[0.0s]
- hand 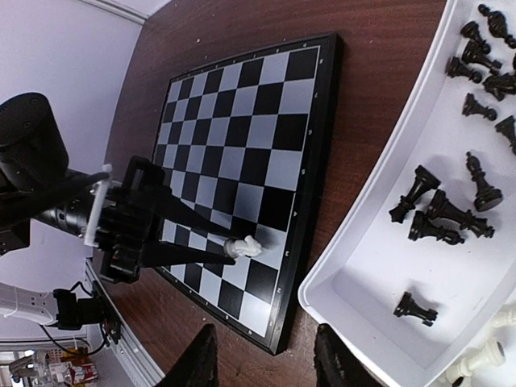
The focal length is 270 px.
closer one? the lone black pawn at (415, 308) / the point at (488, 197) The point at (488, 197).
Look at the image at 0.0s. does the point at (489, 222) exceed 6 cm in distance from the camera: Yes.
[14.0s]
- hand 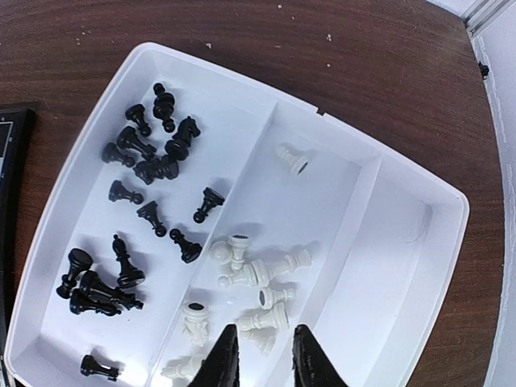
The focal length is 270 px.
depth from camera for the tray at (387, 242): 19.6 cm.
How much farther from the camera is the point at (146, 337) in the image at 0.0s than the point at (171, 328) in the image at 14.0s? 22.6 cm.
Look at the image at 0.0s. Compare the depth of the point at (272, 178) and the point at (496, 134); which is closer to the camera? The point at (496, 134).
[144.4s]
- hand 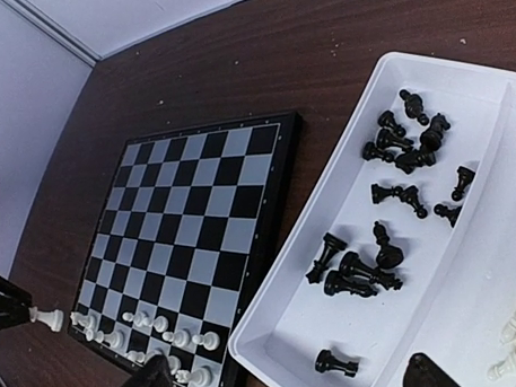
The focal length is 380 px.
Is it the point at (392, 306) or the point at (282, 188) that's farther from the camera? The point at (282, 188).
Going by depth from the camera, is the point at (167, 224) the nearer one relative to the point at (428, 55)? No.
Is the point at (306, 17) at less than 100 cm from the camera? Yes.
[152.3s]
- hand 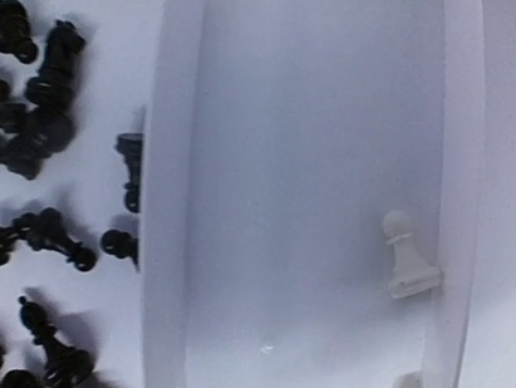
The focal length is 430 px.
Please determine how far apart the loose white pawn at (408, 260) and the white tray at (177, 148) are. 7.4 cm.
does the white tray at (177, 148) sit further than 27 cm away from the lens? No.
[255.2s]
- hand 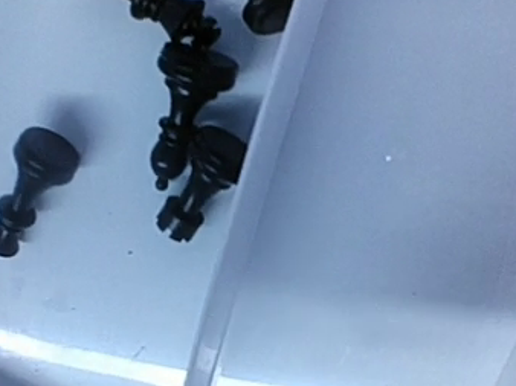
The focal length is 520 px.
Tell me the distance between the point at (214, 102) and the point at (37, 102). 5.5 cm.
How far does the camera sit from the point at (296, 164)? 13.0 cm.
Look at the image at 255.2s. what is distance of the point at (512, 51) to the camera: 11.6 cm.
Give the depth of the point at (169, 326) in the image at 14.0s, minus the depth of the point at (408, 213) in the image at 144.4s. -10.0 cm.
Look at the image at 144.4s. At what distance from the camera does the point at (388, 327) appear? 24.3 cm.
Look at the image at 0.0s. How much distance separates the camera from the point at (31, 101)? 14.5 cm.
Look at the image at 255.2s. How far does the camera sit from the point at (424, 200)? 12.5 cm.
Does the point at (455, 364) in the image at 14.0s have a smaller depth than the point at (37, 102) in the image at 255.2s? No.
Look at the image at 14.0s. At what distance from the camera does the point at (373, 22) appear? 24.0 cm.
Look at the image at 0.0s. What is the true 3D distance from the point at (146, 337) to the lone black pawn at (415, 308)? 42.3 cm.
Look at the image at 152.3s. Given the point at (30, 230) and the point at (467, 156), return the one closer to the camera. The point at (467, 156).
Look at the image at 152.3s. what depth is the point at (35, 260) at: 14.1 cm.
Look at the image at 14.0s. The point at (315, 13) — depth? 23.2 cm.
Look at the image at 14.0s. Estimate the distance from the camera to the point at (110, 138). 17.6 cm.
